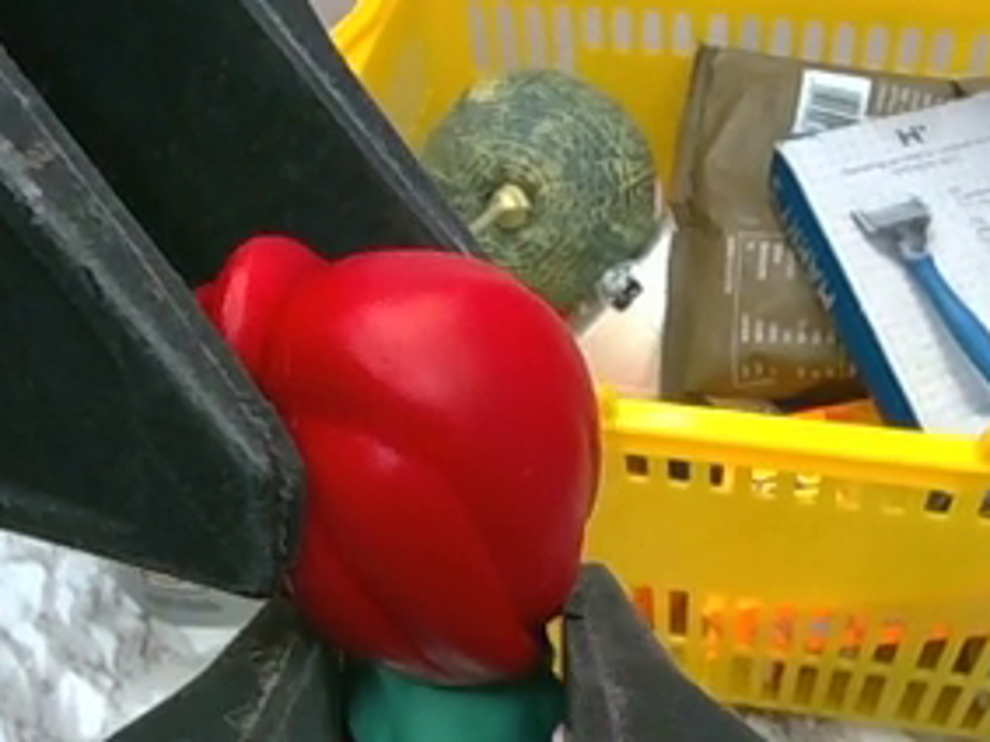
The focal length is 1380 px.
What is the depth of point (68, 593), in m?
0.733
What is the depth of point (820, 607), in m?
0.566
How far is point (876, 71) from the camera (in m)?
0.675
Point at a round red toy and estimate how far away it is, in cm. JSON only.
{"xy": [428, 390], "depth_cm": 11.1}
